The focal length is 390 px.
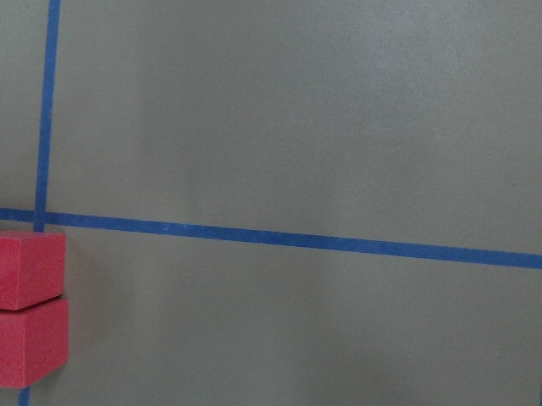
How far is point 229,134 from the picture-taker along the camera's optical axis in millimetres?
301

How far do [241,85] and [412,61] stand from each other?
12.7cm

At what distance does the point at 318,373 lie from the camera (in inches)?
11.47

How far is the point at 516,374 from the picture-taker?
274 millimetres

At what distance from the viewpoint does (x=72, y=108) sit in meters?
0.318

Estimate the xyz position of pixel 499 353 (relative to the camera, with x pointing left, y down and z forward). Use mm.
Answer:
(-161, 108, 275)

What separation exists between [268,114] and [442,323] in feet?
0.653

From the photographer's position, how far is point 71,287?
0.316 meters

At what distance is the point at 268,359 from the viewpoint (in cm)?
29.6

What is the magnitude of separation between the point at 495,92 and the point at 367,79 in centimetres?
9.0

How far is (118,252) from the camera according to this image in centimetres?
31.2

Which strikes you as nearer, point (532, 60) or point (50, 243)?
point (532, 60)

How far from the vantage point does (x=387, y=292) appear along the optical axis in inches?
11.24

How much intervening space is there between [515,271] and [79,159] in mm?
341

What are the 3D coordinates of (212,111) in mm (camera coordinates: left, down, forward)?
(45, -70, 303)

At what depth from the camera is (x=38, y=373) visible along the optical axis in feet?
0.922

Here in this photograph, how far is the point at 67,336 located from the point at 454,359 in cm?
29.7

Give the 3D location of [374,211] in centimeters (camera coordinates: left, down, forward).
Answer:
(-7.6, 0.7, 28.7)

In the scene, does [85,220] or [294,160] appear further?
[85,220]

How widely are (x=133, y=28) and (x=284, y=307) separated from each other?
25.0 cm

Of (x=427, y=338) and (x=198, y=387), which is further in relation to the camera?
(x=198, y=387)
